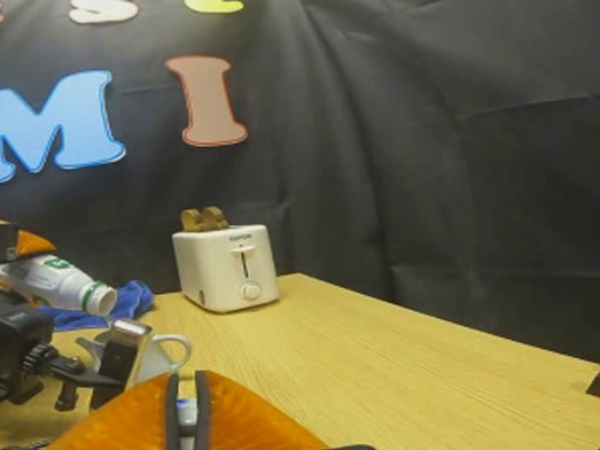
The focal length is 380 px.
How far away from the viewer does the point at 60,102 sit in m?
0.668

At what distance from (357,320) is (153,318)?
33.7 centimetres

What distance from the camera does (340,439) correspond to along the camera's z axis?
21.4 cm

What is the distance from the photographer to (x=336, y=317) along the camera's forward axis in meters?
0.506

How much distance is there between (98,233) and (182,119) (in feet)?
1.164

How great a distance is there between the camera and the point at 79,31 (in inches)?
28.73

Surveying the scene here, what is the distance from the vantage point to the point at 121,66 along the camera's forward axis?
2.440ft

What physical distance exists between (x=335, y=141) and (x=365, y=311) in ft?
1.622

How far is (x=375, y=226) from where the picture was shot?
0.842 meters

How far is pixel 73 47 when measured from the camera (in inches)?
28.04

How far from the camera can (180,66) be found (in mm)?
799

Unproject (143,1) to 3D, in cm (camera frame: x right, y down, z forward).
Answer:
(-37.3, -75.4, 82.2)

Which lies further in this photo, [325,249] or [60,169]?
[325,249]

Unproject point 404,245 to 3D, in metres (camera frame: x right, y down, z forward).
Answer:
(0.237, 0.046, 0.800)

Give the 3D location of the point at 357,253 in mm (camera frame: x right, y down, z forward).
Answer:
(137, 71, 853)

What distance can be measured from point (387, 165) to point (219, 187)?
0.387m

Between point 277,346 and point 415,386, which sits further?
point 277,346

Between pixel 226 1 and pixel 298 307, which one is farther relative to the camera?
pixel 226 1

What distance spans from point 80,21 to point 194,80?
0.409m

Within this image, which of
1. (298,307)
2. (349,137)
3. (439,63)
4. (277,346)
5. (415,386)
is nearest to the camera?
(415,386)

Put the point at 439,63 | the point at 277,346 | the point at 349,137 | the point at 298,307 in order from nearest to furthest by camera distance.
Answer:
the point at 277,346 < the point at 298,307 < the point at 439,63 < the point at 349,137

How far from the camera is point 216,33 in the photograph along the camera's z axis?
33.74 inches

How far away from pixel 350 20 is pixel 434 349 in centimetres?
86.0
